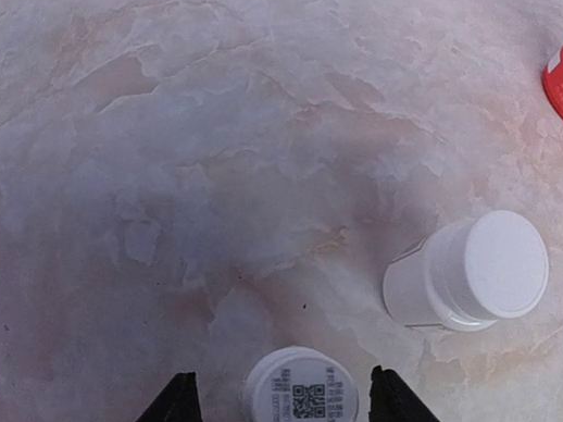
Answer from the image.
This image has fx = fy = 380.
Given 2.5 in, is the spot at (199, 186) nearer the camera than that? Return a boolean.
False
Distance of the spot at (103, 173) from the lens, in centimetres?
It's about 14.8 cm away.
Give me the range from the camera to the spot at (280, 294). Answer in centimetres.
Looks like 13.8 cm.
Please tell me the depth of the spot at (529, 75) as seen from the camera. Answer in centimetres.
Around 18.4 cm.
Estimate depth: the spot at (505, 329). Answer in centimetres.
Looks like 13.8 cm.
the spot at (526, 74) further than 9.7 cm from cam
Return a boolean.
True
